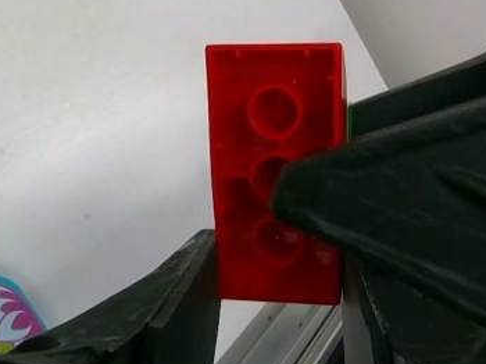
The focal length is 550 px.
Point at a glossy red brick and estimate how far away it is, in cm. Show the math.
Location: (261, 114)
Edges: (276, 45), (276, 300)
Apparent size = 300 − 45 = 255 px
Real size ≈ 6.2 cm
Depth = focal length × real size / apparent size = 550 × 6.2 / 255 = 13.4 cm
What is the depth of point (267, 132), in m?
0.126
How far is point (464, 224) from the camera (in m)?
0.106
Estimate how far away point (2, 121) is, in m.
0.322
